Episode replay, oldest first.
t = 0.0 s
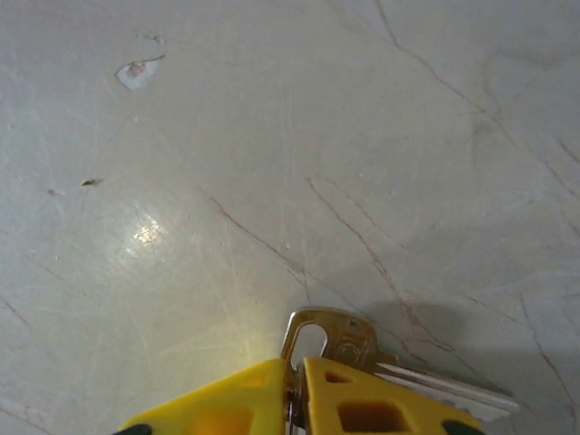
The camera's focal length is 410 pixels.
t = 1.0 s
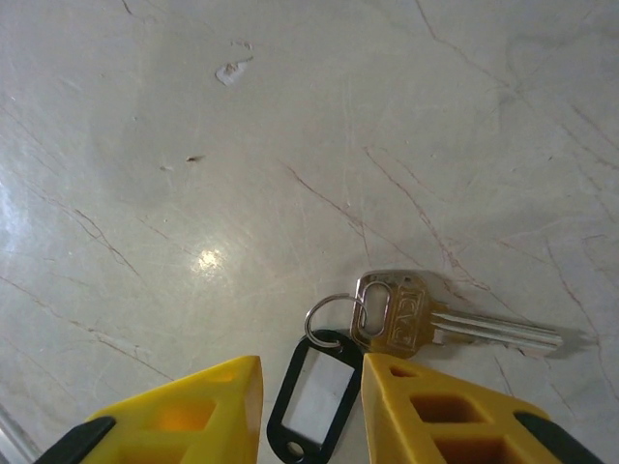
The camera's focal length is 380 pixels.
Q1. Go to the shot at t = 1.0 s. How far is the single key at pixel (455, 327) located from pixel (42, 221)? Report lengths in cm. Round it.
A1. 14 centimeters

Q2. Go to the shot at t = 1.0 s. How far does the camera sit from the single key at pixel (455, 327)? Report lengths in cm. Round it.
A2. 10 centimeters

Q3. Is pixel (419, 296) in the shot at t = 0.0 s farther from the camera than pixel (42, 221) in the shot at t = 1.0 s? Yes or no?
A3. no

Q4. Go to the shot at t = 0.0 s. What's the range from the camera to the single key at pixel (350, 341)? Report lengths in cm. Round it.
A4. 9 centimeters

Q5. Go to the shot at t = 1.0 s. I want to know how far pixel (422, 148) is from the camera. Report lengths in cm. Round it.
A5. 10 centimeters

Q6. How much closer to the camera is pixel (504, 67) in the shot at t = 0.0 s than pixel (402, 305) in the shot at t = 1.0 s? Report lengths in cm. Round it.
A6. 3 centimeters

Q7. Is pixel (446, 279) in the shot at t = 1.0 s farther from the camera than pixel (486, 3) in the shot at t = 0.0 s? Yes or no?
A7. yes

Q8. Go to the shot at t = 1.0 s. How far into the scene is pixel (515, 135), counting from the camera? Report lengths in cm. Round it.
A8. 9 centimeters

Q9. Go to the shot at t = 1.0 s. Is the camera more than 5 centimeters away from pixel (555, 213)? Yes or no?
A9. yes

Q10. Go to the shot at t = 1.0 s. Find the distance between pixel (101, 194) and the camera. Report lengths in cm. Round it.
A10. 13 centimeters

